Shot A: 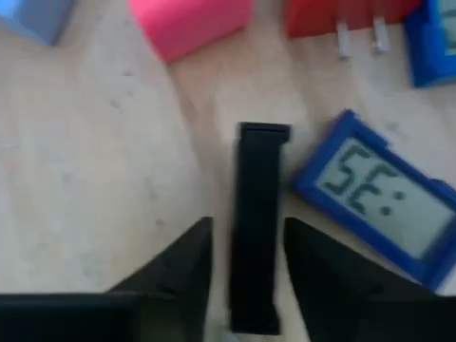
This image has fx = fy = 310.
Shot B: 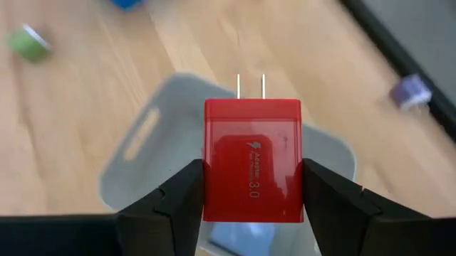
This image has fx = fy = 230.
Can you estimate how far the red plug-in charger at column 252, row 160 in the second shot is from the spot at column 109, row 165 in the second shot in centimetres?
Approx. 14.2 cm.

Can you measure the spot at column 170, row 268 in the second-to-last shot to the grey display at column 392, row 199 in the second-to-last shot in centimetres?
Approx. 8.0 cm.

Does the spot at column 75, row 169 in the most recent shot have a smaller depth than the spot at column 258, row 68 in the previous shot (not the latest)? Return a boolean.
False

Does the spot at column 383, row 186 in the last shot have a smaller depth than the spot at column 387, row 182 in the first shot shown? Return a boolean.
False

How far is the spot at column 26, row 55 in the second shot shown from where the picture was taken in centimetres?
Approx. 29.6 cm.

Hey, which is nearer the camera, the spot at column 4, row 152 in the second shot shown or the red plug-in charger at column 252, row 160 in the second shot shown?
The red plug-in charger at column 252, row 160 in the second shot shown.

